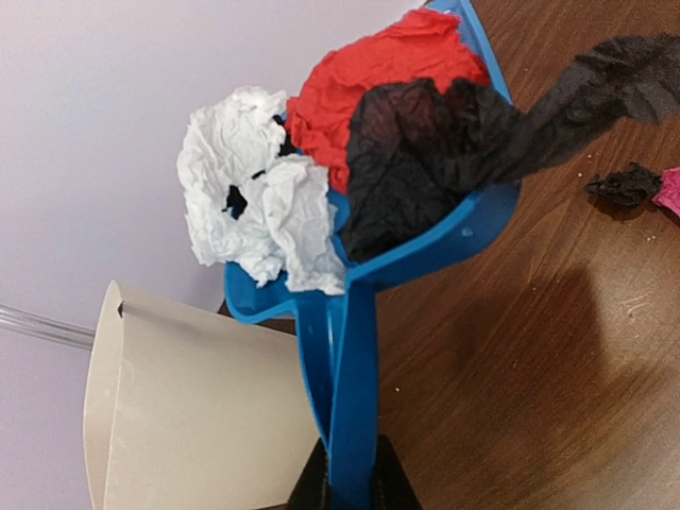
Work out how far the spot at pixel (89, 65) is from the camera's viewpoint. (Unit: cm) 38.7 cm
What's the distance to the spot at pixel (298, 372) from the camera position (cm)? 33.1 cm
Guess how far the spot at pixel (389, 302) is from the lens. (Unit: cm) 40.3 cm
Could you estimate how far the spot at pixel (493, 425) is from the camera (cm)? 27.7 cm
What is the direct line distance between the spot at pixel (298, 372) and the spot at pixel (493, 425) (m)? 0.189 m
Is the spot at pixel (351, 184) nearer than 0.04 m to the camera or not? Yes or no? No
